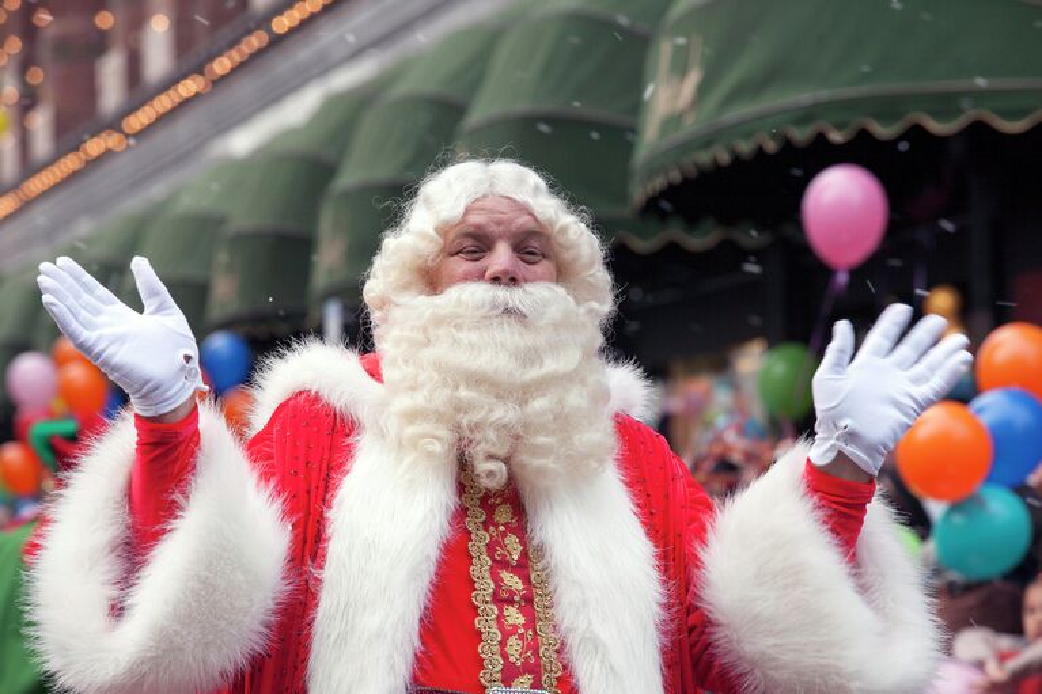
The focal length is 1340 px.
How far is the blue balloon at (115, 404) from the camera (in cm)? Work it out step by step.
Edges: (117, 387), (107, 419)
Actual span ≈ 27.7 cm
Span in the image = √((117 - 107)² + (419 - 387)²) = 34 px
Depth = focal length · actual span / span in the image = 1340 · 27.7 / 34 = 1091.7 cm
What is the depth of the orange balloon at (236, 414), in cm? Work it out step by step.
Edges: (246, 387), (237, 434)
Actual span ≈ 12.5 cm
Span in the image = √((246 - 237)² + (434 - 387)²) = 48 px
Depth = focal length · actual span / span in the image = 1340 · 12.5 / 48 = 349.0 cm
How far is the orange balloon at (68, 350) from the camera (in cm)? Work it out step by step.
Edges: (59, 336), (84, 362)
Actual span ≈ 29.4 cm
Span in the image = √((84 - 59)² + (362 - 336)²) = 36 px
Depth = focal length · actual span / span in the image = 1340 · 29.4 / 36 = 1094.3 cm
